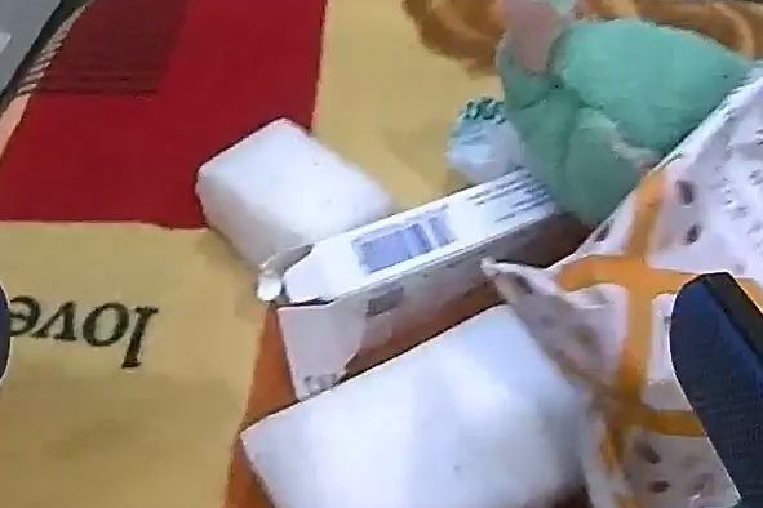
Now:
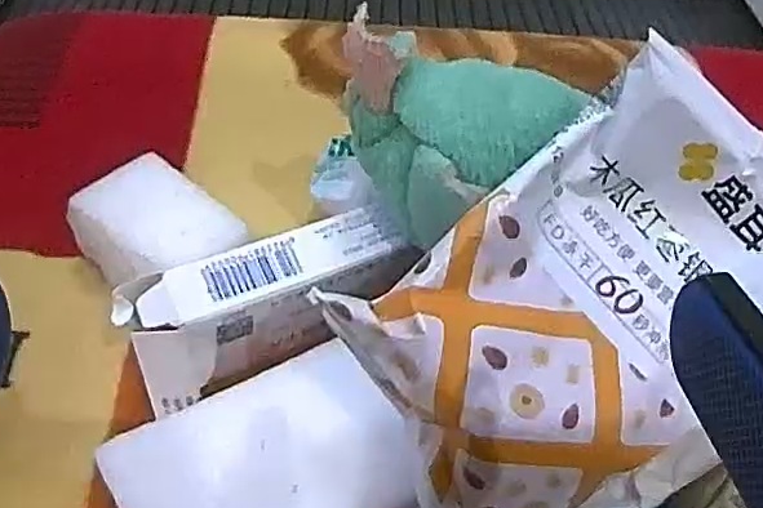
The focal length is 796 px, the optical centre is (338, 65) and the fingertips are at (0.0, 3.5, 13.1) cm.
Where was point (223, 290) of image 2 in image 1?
[377, 262]
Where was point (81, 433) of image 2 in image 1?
[219, 416]
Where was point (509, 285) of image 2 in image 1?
[684, 252]
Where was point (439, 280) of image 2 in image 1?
[620, 247]
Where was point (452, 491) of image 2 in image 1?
[620, 466]
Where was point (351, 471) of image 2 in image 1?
[513, 448]
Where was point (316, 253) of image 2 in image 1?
[469, 221]
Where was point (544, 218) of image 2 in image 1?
[715, 183]
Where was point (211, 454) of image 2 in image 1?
[364, 434]
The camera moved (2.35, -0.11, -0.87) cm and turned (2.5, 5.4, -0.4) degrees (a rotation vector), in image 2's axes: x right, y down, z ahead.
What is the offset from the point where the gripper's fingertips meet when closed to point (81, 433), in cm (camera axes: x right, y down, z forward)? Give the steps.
Match in image 1: (219, 416)
Lens distortion: too large to triangulate
Estimated depth ≈ 22.6 cm
Right of the camera ≈ -8.2 cm
Down from the camera ≈ 11.8 cm
Offset = (right, down, depth) - fingertips = (-8.2, 11.8, 22.6) - (0.0, 3.5, 13.1) = (-8.2, 8.3, 9.5) cm
Between the fingers? no
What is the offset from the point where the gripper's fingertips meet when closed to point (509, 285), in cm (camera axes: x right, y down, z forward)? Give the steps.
Match in image 1: (684, 252)
Lens distortion: too large to triangulate
Estimated depth ≈ 18.4 cm
Right of the camera ≈ 4.1 cm
Down from the camera ≈ 5.3 cm
Offset = (right, down, depth) - fingertips = (4.1, 5.3, 18.4) - (0.0, 3.5, 13.1) = (4.1, 1.8, 5.3) cm
Between the fingers? no
